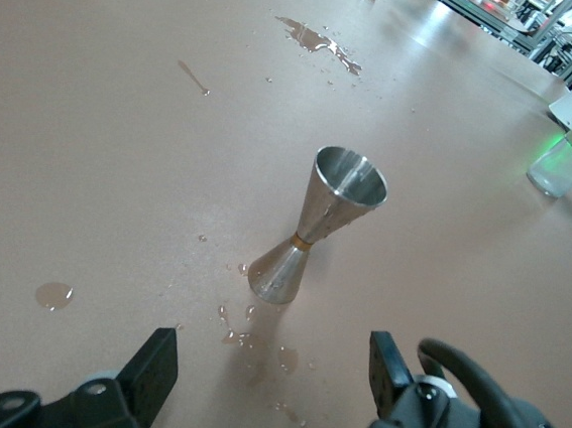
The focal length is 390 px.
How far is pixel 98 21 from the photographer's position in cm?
42.8

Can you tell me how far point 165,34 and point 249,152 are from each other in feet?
0.672

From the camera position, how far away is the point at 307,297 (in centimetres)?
30.4

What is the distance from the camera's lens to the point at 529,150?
30.46 inches

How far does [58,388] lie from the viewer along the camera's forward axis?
7.93 inches

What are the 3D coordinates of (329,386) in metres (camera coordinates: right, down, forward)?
(0.029, 0.116, 0.263)

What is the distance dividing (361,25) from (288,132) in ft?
1.782

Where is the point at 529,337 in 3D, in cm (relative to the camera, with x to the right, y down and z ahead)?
(24.4, 12.5, 38.4)

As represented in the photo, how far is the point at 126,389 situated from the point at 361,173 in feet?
0.554

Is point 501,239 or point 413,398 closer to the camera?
point 413,398

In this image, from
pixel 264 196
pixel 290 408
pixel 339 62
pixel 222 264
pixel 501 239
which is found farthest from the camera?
pixel 339 62

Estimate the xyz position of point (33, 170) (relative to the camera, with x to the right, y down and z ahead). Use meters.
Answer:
(-0.176, -0.030, 0.276)

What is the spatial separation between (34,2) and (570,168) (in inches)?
30.34

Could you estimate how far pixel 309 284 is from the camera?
1.027ft

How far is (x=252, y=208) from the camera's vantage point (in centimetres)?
34.0

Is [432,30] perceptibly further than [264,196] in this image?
Yes

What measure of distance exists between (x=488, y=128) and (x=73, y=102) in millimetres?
724

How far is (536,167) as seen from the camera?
66.7 centimetres

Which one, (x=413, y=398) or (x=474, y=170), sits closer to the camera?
(x=413, y=398)

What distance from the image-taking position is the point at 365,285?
0.337 meters

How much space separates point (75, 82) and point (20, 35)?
7.2cm

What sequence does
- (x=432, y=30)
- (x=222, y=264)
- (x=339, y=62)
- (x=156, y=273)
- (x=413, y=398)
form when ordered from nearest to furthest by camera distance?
1. (x=413, y=398)
2. (x=156, y=273)
3. (x=222, y=264)
4. (x=339, y=62)
5. (x=432, y=30)

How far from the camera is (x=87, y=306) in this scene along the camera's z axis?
0.762 ft
